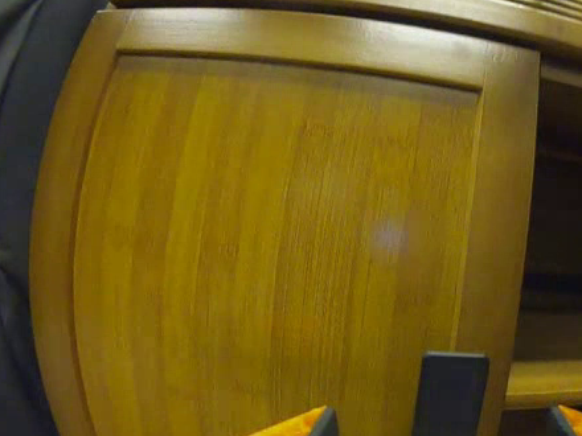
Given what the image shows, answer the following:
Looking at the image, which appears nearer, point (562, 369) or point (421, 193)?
point (421, 193)

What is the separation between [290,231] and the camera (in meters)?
0.204

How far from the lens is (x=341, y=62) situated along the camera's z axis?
0.650 ft

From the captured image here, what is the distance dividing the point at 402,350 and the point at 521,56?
0.188 meters

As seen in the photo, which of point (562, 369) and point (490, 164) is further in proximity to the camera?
point (562, 369)

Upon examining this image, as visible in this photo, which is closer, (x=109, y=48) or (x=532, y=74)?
(x=532, y=74)

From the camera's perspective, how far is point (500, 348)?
0.618ft

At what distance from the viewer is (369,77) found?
0.199m

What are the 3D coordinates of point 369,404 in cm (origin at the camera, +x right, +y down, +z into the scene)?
(3.3, 10.9, 19.6)

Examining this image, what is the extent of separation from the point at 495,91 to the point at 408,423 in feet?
0.667

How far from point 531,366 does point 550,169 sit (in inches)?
13.34

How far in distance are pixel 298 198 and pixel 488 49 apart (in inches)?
5.22

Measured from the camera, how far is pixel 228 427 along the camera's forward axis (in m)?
0.206

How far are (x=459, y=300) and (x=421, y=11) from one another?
0.572 ft

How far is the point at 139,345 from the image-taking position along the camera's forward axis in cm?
21.3

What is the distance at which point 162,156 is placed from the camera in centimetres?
21.3

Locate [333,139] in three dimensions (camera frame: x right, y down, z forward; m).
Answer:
(0.020, -0.043, 0.202)

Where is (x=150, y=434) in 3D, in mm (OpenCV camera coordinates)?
(-96, 138, 212)

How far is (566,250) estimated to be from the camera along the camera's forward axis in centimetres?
47.0

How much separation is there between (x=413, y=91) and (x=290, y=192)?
8.3 centimetres

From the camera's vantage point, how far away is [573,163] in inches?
17.89
